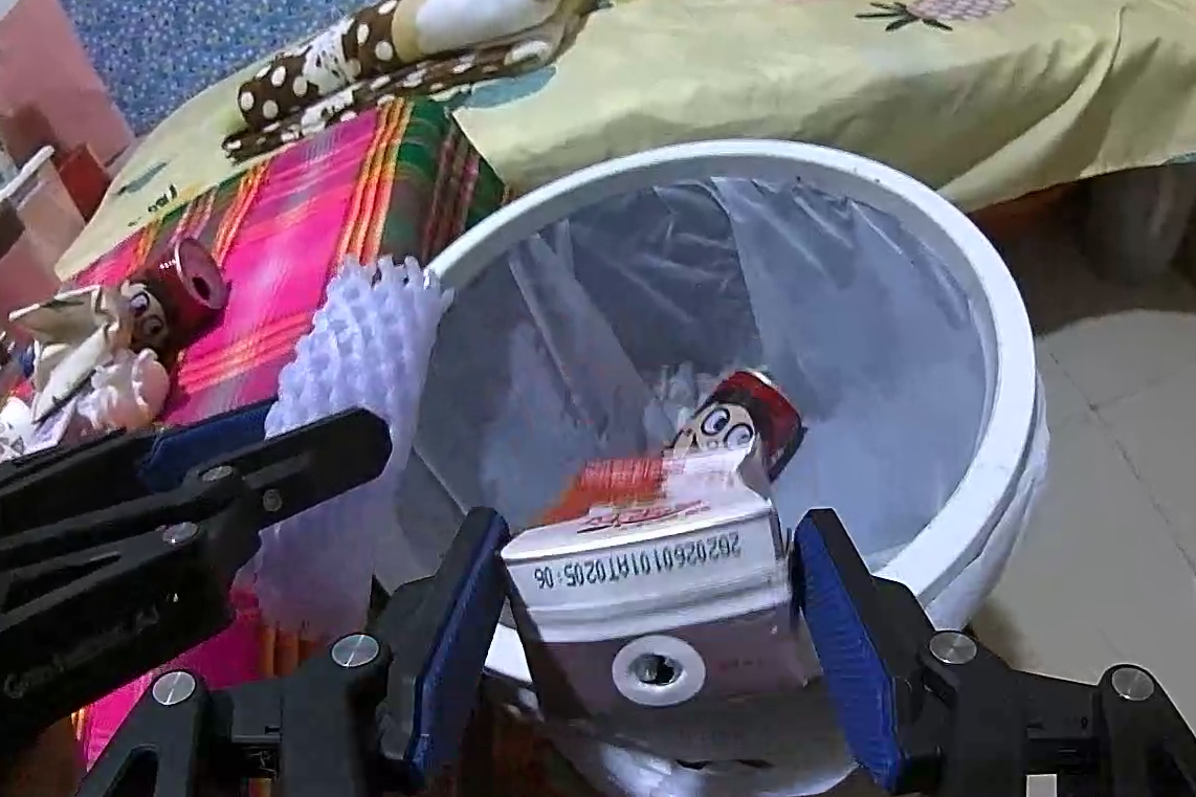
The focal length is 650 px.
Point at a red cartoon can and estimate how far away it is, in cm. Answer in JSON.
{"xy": [746, 420], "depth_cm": 32.3}
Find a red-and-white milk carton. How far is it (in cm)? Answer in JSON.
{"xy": [662, 582], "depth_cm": 10.4}
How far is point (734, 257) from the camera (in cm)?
31.4
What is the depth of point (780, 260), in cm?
30.1
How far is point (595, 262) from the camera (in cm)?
31.7
